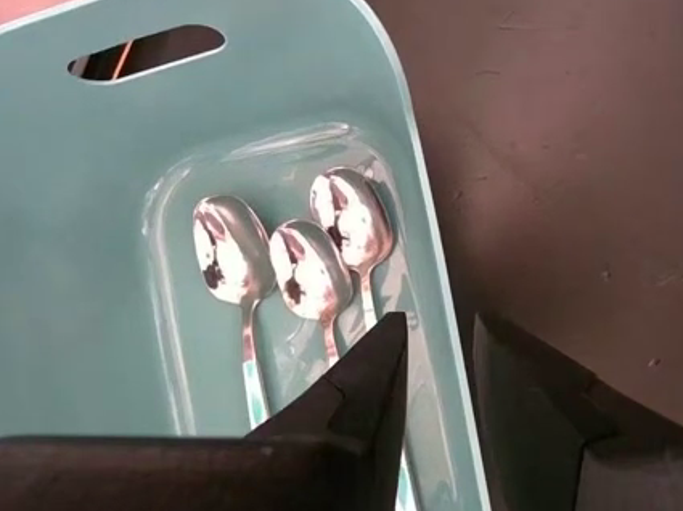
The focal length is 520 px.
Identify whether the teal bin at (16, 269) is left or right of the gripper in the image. Confirmed: left.
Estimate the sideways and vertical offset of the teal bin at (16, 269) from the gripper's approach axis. Go 6.6 inches left and 1.2 inches down.
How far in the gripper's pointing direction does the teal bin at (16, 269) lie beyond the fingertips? Something like 4.1 inches.
